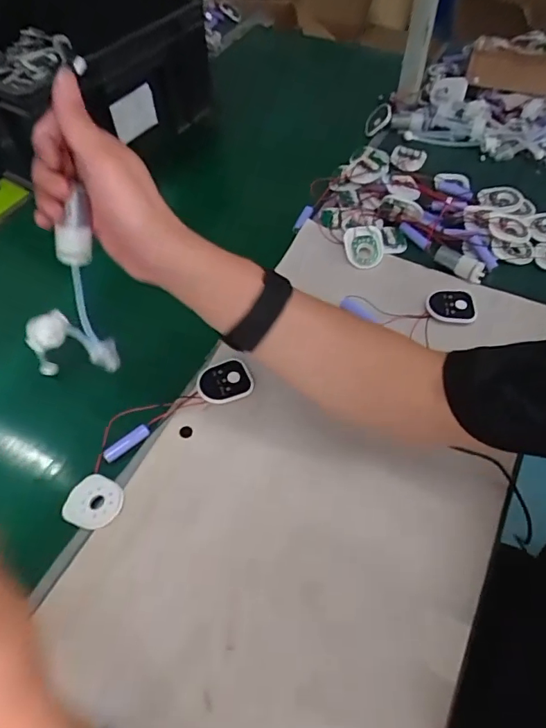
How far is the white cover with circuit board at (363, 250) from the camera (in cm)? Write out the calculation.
Edge pixels: (363, 226), (363, 269)
Physical span ≈ 5.6 cm
Span in the image = 269 − 226 = 43 px
Focal length ≈ 490 px
Depth = focal length × physical span / span in the image = 490 × 5.6 / 43 = 63.8 cm
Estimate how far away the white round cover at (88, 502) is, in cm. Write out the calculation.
Edge pixels: (108, 478), (81, 529)
Physical span ≈ 5.4 cm
Span in the image = √((108 − 81)² + (529 − 478)²) = 58 px
Depth = focal length × physical span / span in the image = 490 × 5.4 / 58 = 45.6 cm
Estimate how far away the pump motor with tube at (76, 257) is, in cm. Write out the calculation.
Edge pixels: (75, 185), (114, 372)
Physical span ≈ 16.2 cm
Span in the image = √((114 − 75)² + (372 − 185)²) = 191 px
Depth = focal length × physical span / span in the image = 490 × 16.2 / 191 = 41.6 cm
